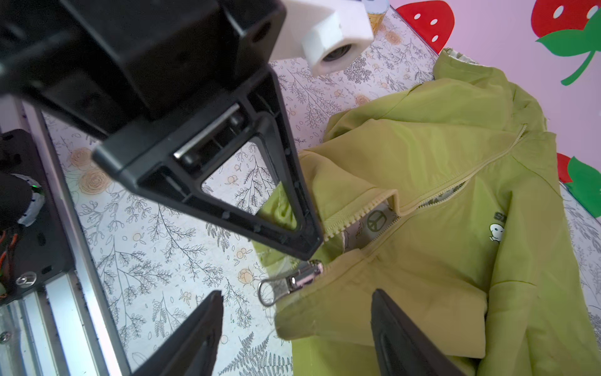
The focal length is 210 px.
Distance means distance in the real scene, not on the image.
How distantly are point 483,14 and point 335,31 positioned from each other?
1.737ft

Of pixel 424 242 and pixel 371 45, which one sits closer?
pixel 424 242

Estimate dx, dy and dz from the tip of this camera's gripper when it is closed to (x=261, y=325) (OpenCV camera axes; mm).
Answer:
(-42, 108, 158)

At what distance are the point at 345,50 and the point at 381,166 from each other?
18.8cm

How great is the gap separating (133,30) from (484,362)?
38.8 centimetres

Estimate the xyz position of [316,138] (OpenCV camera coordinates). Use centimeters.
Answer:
(3.3, -7.2, 35.5)

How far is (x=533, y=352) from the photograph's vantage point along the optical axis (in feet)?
0.85

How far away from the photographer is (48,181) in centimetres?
26.9

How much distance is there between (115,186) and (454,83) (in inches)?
20.06

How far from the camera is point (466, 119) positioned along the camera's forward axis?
335mm

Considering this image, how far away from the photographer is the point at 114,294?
241 millimetres

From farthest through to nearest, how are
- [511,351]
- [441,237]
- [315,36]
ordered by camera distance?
1. [441,237]
2. [511,351]
3. [315,36]

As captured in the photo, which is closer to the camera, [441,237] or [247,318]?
[247,318]

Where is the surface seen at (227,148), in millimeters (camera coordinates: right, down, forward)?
(-26, -12, 78)

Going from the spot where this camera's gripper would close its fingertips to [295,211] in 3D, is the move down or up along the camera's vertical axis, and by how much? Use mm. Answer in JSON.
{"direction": "up", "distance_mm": 38}

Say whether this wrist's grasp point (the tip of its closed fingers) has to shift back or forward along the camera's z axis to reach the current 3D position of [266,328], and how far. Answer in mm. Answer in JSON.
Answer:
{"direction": "forward", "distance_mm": 157}

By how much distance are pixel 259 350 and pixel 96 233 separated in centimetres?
23.8

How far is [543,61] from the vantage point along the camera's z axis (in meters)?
0.38

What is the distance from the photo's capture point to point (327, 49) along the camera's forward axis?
11.2 cm

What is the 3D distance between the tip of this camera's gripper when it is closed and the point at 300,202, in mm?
43

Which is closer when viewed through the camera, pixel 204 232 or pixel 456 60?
pixel 204 232

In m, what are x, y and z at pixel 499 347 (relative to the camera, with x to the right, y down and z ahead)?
(0.227, 0.171, 0.236)

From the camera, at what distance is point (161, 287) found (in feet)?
0.82

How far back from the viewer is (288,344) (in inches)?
9.83

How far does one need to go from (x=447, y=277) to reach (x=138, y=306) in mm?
389

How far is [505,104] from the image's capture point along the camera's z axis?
12.93 inches

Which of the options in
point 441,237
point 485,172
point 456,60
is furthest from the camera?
point 456,60
